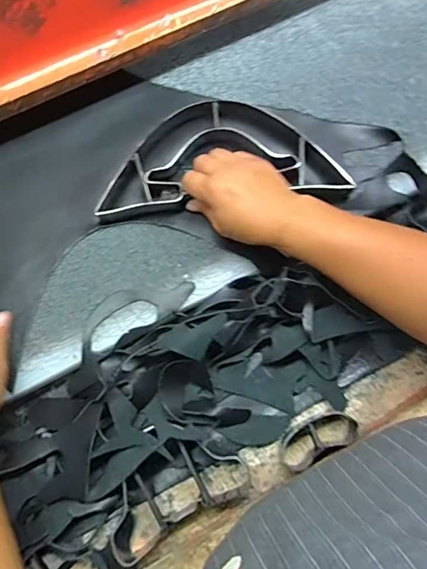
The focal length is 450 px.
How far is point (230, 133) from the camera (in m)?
0.493
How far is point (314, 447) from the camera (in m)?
0.417
